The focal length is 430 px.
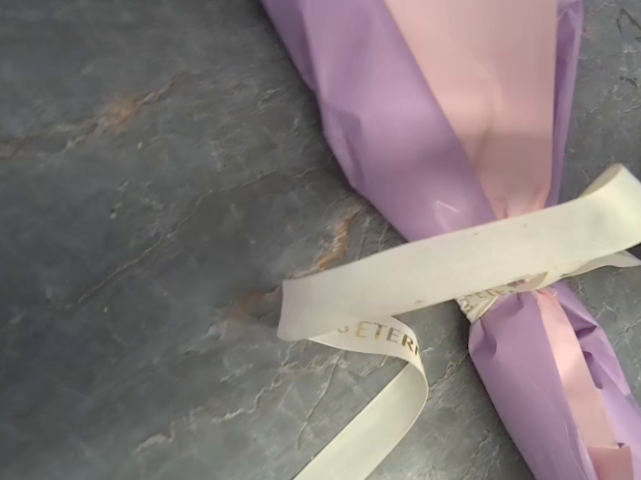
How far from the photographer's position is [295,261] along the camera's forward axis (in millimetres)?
241

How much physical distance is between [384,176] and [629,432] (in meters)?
0.186

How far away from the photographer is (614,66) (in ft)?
1.209

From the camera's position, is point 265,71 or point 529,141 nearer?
point 529,141

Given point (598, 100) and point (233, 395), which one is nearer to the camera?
point (233, 395)

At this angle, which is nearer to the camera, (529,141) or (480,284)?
(480,284)

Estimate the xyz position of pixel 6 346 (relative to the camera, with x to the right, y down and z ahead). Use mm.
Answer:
(-117, 41, 204)

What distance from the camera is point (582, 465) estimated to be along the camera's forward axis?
0.566ft

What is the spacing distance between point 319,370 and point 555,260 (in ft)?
0.468

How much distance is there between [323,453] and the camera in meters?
0.218

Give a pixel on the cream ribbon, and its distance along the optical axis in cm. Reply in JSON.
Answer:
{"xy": [455, 258], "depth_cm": 13.2}

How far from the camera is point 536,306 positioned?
0.213 metres

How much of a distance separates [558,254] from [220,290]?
6.38 inches

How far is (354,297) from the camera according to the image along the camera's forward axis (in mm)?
159

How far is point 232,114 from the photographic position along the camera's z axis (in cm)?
25.4

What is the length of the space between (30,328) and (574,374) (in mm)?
242

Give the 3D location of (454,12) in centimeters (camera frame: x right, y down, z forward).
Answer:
(6.3, -9.9, 20.3)

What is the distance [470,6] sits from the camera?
7.82 inches
